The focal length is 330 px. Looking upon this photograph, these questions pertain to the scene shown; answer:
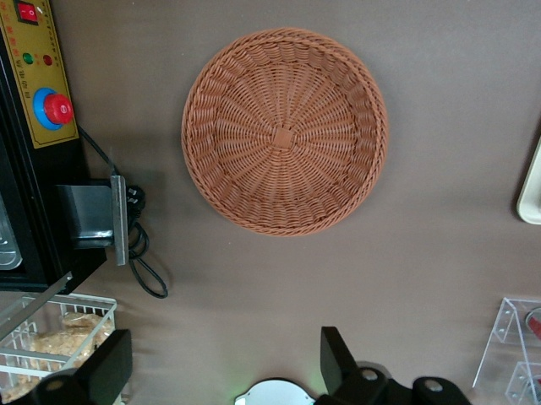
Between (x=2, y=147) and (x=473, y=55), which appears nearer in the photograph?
(x=2, y=147)

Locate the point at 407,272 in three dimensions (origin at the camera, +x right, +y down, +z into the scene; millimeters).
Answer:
(240, 117, 585)

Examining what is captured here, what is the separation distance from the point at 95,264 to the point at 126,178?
17.0cm

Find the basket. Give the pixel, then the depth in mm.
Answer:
(285,130), 494 mm

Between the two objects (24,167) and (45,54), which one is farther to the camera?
(45,54)

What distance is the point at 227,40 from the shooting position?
474 mm

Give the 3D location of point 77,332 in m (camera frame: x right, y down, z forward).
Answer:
(-0.387, 0.251, 0.645)

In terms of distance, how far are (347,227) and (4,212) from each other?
1.698 ft

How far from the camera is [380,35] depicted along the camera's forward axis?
455mm

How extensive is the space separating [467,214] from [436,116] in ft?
0.570

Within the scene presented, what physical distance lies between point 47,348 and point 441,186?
79.0 cm

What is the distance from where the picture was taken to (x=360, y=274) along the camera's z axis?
0.595 metres

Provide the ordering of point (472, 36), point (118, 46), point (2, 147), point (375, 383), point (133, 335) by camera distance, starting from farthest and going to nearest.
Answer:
point (133, 335) → point (118, 46) → point (472, 36) → point (2, 147) → point (375, 383)

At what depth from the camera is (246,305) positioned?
0.640m

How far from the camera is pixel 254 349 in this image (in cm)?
67.8

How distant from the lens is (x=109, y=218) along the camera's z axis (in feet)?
1.724

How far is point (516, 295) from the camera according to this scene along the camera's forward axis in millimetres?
583

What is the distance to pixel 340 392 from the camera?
0.096m
